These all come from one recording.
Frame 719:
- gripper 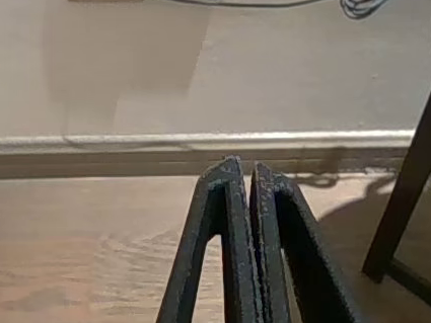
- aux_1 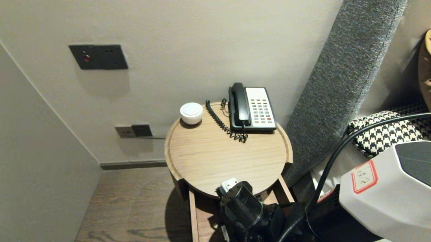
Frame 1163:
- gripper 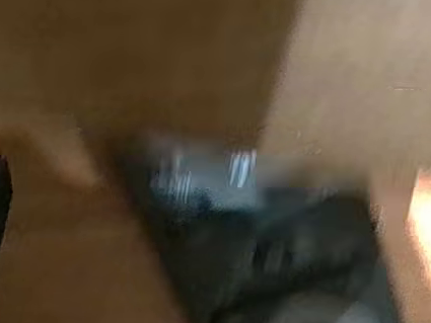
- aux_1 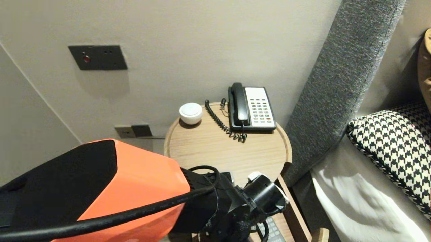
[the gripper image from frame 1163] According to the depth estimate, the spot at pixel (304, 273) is 14.9 cm from the camera.
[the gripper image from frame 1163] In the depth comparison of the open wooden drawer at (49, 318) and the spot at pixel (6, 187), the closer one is the spot at pixel (6, 187).
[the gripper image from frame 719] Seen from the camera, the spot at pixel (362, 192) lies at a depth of 90.2 cm.
